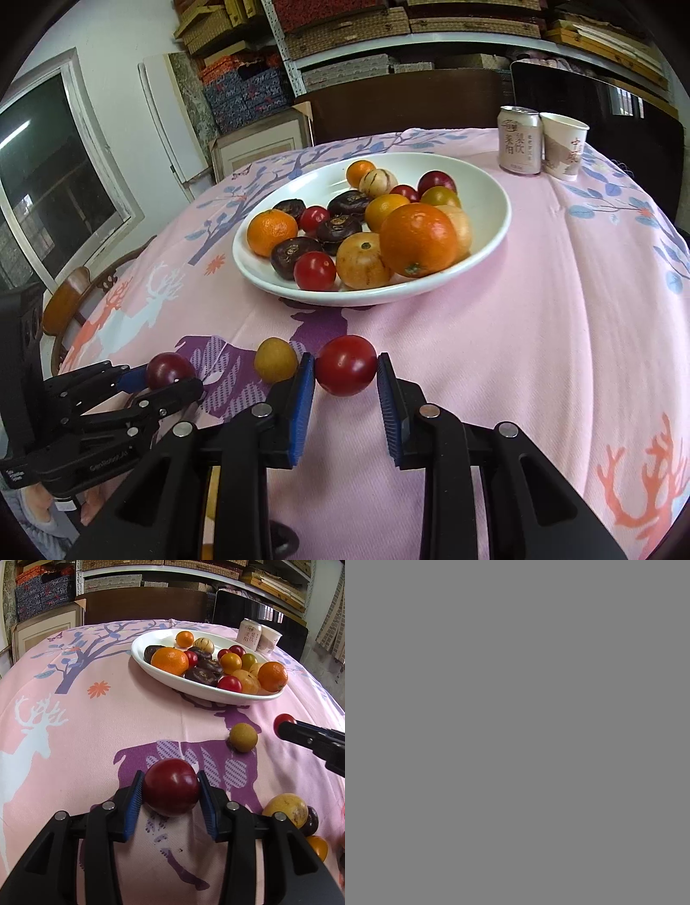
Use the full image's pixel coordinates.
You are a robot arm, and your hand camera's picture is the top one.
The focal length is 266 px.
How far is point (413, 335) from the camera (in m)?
0.159
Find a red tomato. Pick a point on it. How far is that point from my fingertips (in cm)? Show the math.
Where the fingertips would meet: at (349, 367), depth ~ 12.9 cm
Red tomato: at (346, 364), depth ~ 11.3 cm
Ahead = object depth - fingertip depth = 11.3 - 12.9 = -1.6 cm
Right of the fingertips ~ -0.1 cm
Down from the fingertips ~ -0.6 cm
Total distance = sqrt(ahead**2 + right**2 + down**2) = sqrt((-1.6)**2 + (-0.1)**2 + (-0.6)**2) = 1.7 cm
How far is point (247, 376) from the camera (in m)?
0.167
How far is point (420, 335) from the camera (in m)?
0.157
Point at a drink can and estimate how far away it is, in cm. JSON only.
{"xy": [520, 140], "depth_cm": 23.9}
